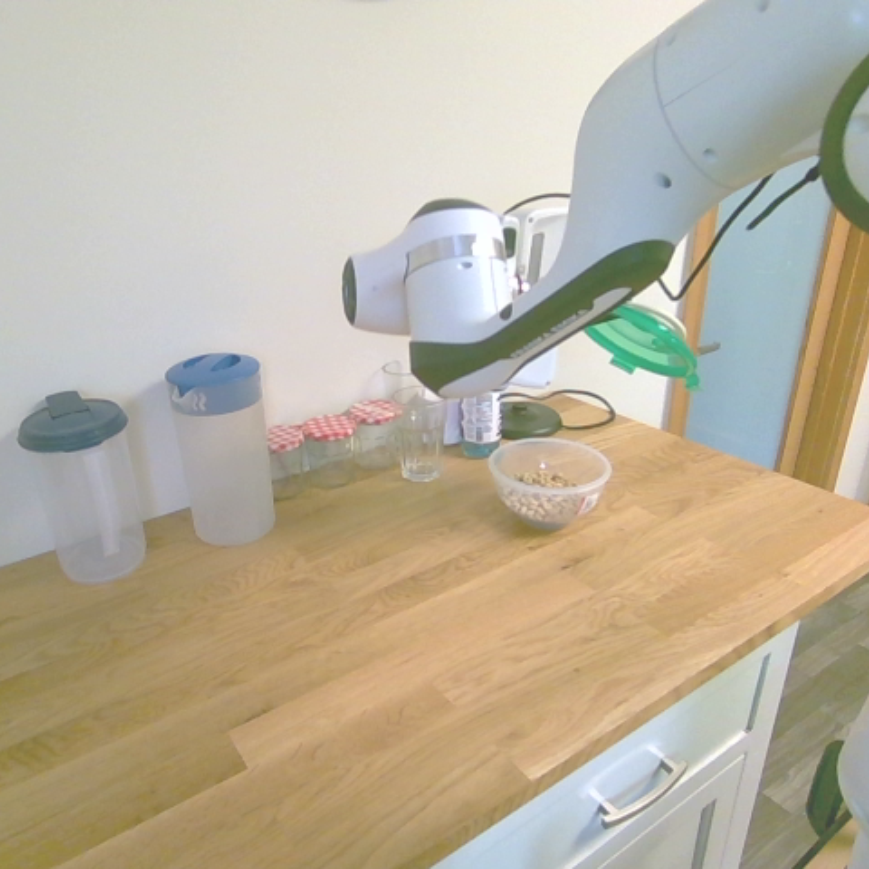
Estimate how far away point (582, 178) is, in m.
0.489
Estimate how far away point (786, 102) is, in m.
0.387
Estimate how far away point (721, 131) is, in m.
0.411
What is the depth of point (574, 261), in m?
0.510
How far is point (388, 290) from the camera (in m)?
0.692
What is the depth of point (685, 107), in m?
0.417
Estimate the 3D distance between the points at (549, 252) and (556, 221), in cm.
3.2
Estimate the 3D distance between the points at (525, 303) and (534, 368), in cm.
27.2
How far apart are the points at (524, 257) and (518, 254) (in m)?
0.007
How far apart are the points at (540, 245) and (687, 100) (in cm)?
35.7
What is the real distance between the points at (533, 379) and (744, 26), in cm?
46.0
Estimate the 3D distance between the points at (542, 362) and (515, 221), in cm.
16.6
